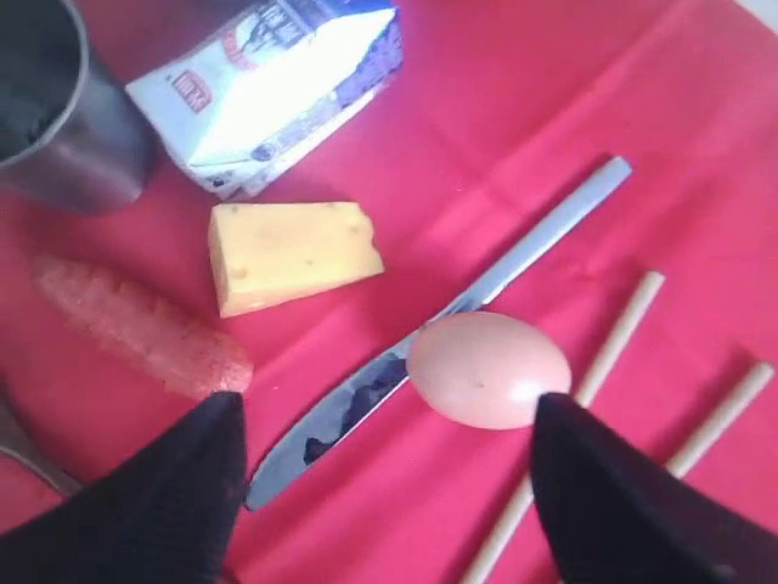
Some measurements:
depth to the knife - 24.7 cm
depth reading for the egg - 20.7 cm
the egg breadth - 5.9 cm
